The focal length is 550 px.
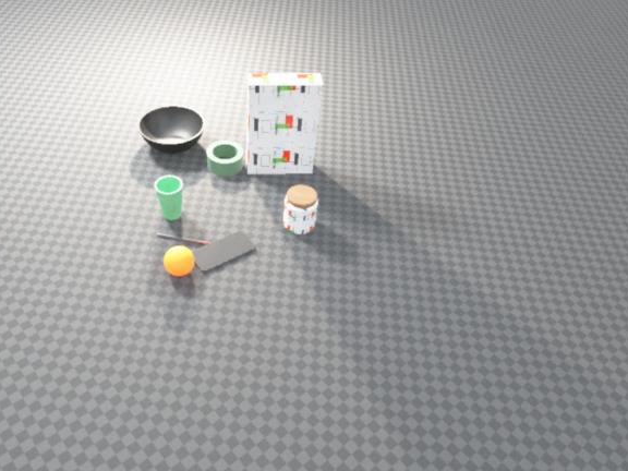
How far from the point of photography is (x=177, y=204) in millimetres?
1385

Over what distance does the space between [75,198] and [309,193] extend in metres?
0.635

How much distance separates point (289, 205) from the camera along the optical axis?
137.3 cm

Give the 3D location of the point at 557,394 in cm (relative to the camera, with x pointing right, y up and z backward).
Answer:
(51.1, -33.4, -118.2)

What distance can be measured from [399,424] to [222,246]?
594mm

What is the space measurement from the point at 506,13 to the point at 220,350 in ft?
6.897

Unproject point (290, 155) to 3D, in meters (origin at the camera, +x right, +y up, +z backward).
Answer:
(-0.068, 0.227, -1.549)

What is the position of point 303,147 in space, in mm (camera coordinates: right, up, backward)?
(-31, 246, -1536)

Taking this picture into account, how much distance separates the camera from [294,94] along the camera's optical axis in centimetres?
140.8

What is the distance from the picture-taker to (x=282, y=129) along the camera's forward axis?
1.481 meters

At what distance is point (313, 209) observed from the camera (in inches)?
54.31

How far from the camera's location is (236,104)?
5.978 ft

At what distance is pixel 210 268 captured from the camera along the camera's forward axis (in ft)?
4.299

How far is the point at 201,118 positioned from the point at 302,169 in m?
0.349

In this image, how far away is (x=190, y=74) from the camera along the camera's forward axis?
6.315 ft

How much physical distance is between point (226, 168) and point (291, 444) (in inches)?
31.66

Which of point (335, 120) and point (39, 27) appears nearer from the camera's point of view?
point (335, 120)

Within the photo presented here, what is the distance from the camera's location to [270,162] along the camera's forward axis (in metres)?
1.559

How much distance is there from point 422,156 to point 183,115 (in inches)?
29.47
